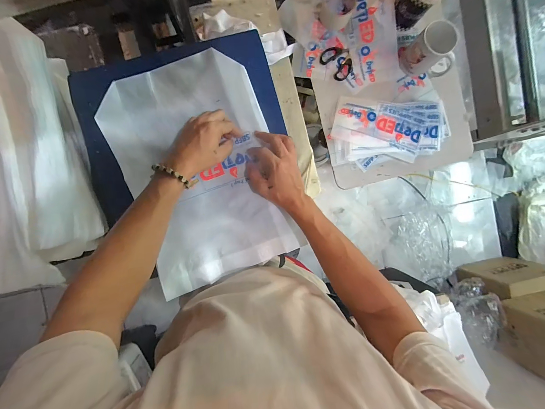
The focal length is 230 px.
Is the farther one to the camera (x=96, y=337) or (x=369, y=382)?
(x=96, y=337)

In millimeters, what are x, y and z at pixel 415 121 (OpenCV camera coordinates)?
(367, -212, 586)

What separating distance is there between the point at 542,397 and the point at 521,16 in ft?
4.59

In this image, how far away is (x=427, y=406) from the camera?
20.1 cm

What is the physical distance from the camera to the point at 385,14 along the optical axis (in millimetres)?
574

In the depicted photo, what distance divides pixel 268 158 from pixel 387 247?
3.986 feet

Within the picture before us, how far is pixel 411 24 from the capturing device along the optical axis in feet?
1.90

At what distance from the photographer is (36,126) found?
387mm

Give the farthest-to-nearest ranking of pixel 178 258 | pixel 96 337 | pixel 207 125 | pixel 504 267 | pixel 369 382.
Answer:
pixel 504 267, pixel 178 258, pixel 207 125, pixel 96 337, pixel 369 382

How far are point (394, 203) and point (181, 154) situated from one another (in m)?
1.33

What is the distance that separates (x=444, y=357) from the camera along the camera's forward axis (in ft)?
0.88

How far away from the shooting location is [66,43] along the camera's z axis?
1.760ft

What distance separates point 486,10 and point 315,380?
105.0cm

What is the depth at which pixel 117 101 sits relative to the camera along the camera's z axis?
0.42 meters

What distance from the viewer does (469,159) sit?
149.7 cm

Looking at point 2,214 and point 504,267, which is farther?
point 504,267

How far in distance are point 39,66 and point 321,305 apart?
24.29 inches

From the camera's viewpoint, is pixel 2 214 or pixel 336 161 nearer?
pixel 2 214

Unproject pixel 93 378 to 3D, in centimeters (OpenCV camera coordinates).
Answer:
(-16.6, 16.1, 21.2)

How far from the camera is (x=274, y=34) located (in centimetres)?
57.9

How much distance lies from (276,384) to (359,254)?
0.25 m

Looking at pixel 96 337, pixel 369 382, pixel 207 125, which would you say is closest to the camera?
pixel 369 382

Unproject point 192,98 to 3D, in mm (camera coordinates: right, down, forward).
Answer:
(-156, -208, 448)
